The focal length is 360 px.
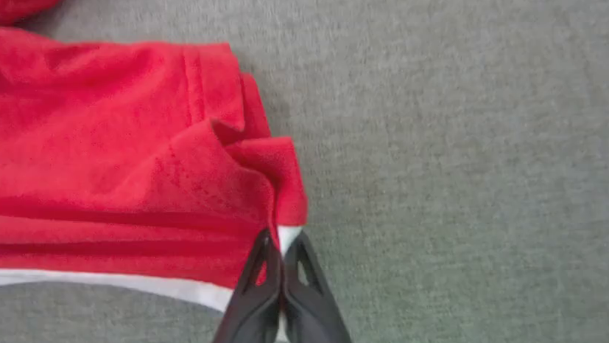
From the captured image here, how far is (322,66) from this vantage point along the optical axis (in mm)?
140

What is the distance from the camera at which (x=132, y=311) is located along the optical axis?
0.118 metres

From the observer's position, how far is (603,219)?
4.67 inches

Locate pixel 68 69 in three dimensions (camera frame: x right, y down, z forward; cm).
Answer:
(-8.6, -3.7, 12.9)

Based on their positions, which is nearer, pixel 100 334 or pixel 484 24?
pixel 100 334

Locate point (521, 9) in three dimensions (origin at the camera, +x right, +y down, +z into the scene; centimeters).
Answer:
(8.2, -6.1, 14.5)

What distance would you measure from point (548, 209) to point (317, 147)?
0.077 m

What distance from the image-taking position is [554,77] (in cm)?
13.4

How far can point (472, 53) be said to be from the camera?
0.139 m

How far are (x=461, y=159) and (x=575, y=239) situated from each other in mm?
42

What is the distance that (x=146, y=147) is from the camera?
0.403ft

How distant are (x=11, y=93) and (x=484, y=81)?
175 millimetres

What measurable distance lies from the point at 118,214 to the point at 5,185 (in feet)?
0.143

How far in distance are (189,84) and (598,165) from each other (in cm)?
13.8

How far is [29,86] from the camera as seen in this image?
0.430 ft

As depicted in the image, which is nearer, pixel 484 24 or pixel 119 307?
pixel 119 307

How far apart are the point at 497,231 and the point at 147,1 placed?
0.165m

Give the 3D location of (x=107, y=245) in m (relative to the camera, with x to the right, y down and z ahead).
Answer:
(-0.065, 0.024, 0.115)

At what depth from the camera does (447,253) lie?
4.62 inches

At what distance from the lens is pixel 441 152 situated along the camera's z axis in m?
0.127

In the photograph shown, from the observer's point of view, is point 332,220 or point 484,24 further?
point 484,24
